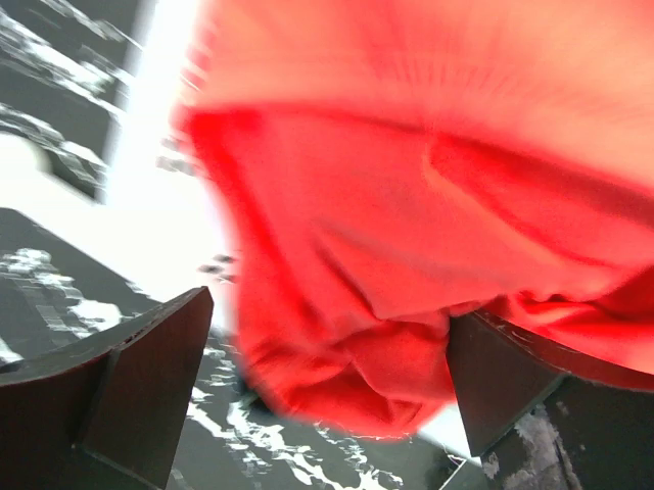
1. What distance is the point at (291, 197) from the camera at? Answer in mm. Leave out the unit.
120
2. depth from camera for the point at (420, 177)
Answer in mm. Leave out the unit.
109
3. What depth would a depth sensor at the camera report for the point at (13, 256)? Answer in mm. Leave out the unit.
332
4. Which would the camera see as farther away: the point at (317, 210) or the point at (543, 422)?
point at (317, 210)
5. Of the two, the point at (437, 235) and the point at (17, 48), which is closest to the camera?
point at (437, 235)
